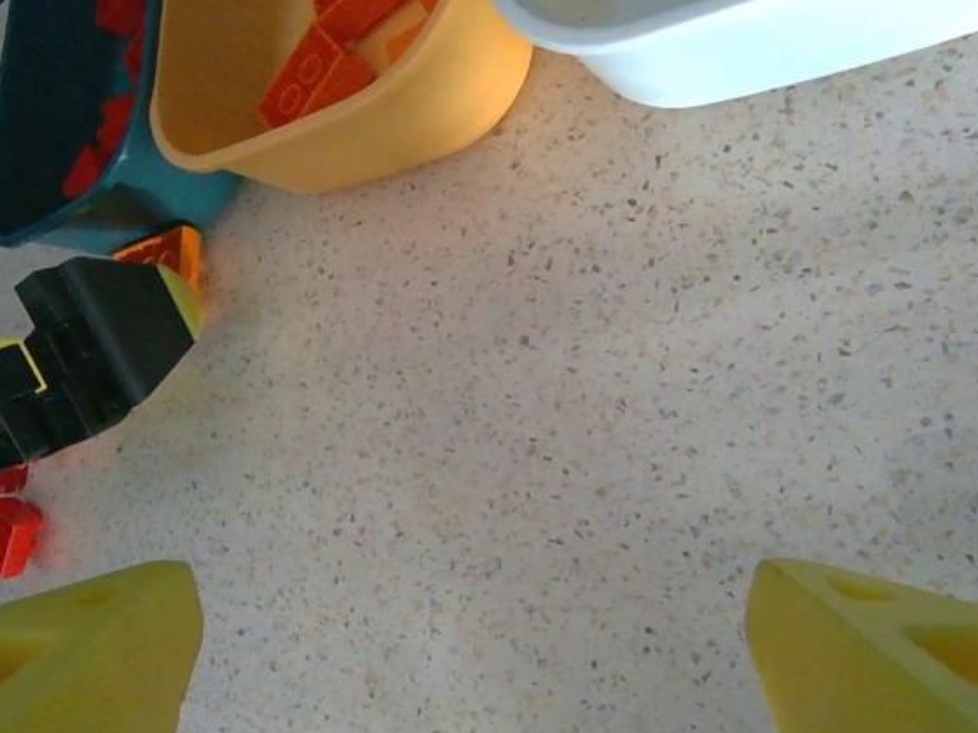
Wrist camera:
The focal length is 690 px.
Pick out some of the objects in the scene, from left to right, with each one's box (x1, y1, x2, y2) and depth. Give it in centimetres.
1. red toy brick: [63, 145, 110, 199]; 37.3 cm
2. orange toy brick: [96, 92, 136, 154]; 38.9 cm
3. red toy brick: [122, 31, 143, 87]; 39.5 cm
4. orange toy brick: [258, 24, 374, 127]; 28.5 cm
5. red toy brick: [258, 24, 344, 127]; 28.8 cm
6. orange toy brick: [386, 21, 426, 65]; 26.9 cm

